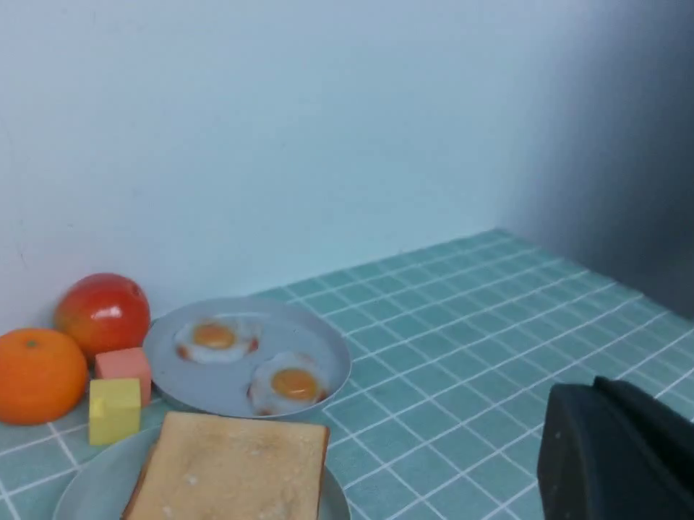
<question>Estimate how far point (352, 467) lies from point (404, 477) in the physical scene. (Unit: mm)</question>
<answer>roughly 43 millimeters</answer>
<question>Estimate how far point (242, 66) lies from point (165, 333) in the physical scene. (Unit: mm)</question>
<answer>roughly 261 millimeters</answer>
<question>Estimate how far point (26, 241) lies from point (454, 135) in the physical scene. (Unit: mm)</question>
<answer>roughly 521 millimeters</answer>
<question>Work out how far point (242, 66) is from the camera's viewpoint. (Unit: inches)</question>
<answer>roughly 23.3 inches</answer>
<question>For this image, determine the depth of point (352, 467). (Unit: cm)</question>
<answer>roughly 53.2 centimeters</answer>
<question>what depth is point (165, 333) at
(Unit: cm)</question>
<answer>roughly 62.5 centimeters</answer>
